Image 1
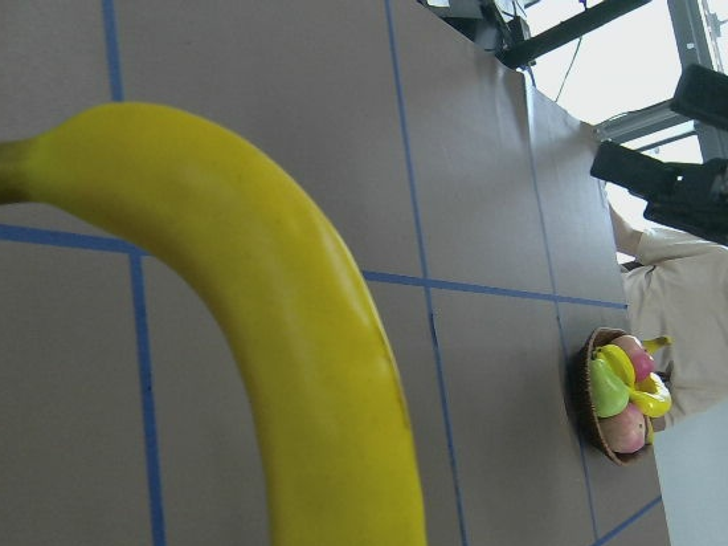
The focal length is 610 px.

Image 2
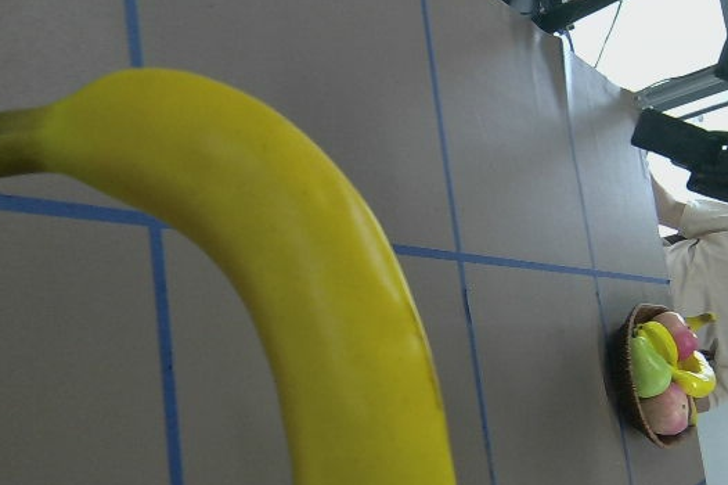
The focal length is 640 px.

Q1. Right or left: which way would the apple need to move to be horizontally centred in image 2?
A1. left

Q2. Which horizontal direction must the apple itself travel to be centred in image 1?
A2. left

